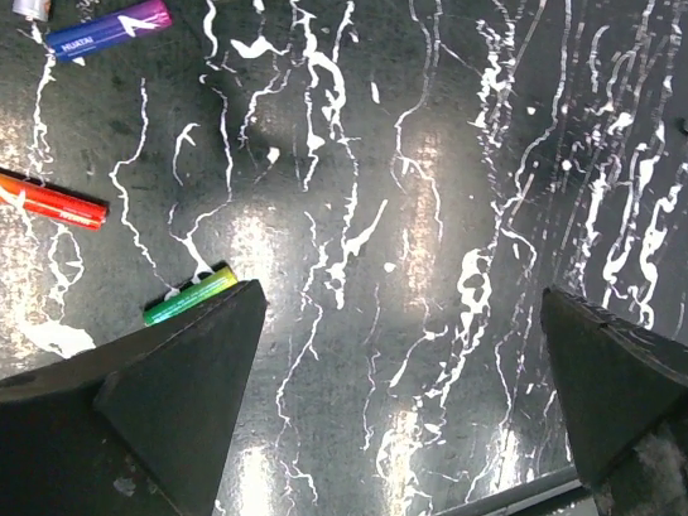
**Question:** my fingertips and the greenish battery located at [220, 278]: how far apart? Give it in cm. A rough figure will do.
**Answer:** 12 cm.

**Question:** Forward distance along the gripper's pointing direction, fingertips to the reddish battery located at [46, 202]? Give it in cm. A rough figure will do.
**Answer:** 5 cm.

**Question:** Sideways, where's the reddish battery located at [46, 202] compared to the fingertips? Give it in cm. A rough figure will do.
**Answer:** Left: 14 cm.

